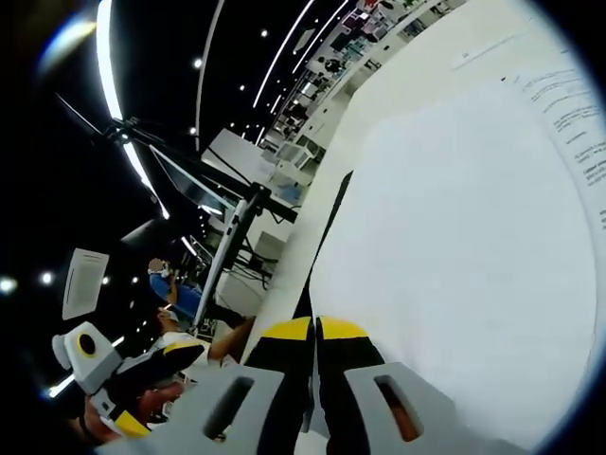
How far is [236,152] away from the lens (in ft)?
13.654

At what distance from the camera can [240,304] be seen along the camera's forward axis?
153.7 centimetres

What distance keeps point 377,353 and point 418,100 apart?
32.0cm

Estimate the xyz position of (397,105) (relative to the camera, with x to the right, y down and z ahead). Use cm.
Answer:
(15.7, -22.9, 28.4)

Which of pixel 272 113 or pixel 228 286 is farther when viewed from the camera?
pixel 272 113

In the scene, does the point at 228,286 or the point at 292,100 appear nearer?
the point at 228,286

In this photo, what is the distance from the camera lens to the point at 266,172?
4.198 meters

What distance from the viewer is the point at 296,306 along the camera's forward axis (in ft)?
0.841

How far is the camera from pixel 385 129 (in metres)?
0.278

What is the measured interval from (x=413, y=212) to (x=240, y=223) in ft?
0.992

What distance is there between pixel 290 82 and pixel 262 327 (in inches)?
230.04

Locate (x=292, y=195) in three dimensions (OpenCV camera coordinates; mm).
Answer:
(-346, -702, 3774)

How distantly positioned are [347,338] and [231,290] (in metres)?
1.629

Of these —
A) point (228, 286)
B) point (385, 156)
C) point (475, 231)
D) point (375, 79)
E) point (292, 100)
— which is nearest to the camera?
point (475, 231)

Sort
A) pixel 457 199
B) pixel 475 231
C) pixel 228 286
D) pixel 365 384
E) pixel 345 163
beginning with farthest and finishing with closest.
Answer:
pixel 228 286
pixel 345 163
pixel 457 199
pixel 475 231
pixel 365 384

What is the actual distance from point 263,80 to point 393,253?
5.654 metres

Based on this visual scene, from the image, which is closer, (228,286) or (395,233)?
(395,233)

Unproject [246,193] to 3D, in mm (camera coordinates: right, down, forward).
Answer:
(-166, -101, 500)

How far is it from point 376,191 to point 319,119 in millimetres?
2478

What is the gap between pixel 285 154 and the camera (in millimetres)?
3082

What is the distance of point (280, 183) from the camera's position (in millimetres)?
4091

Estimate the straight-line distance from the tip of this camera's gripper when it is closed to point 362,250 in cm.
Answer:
8.9

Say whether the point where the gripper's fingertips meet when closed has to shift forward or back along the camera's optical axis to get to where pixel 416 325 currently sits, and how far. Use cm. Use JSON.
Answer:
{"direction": "back", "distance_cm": 2.6}

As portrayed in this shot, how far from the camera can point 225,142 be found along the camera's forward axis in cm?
415.7

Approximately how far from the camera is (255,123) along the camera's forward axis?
4.748 meters

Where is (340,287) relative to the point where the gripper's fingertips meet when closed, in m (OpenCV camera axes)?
(0.025, -0.008, 0.064)

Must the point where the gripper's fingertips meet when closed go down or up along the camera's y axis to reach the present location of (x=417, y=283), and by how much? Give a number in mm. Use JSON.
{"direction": "up", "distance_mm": 28}
